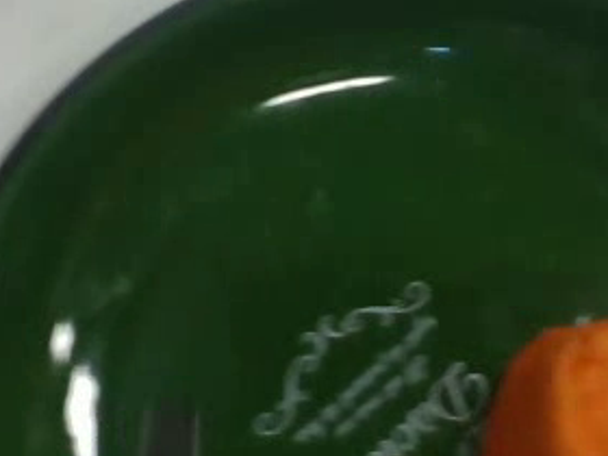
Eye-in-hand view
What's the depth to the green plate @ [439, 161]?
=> ~326 millimeters
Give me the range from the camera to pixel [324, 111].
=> ~327 millimeters
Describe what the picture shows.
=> A blurry close-up shows a glossy dark green plate with pale decorative writing, a bright orange object at the right edge, and a light surface in the top-left corner.
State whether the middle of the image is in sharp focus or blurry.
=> It is blurry.
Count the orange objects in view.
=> One.
